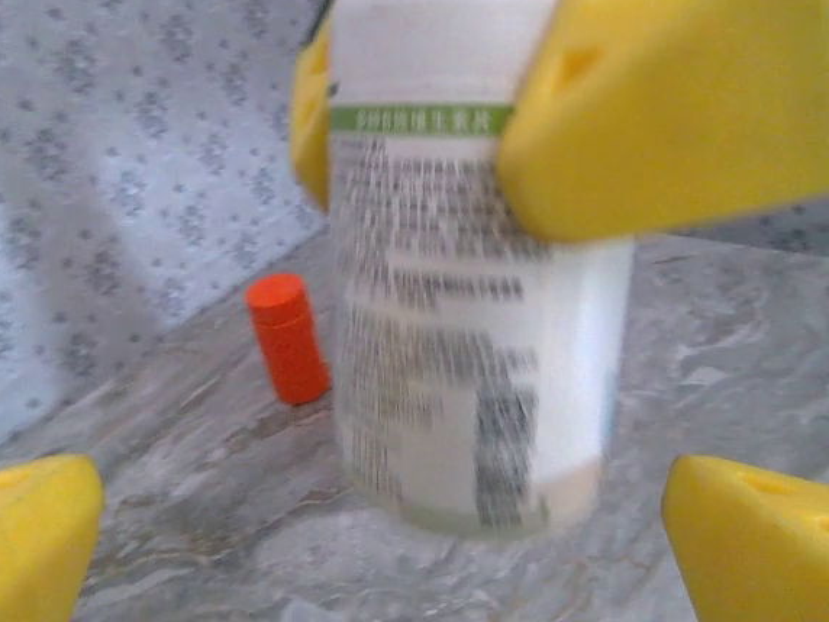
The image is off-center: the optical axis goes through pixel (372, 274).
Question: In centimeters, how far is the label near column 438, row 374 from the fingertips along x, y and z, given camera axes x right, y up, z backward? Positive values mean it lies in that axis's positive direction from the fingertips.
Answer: (0.8, 2.1, 1.0)

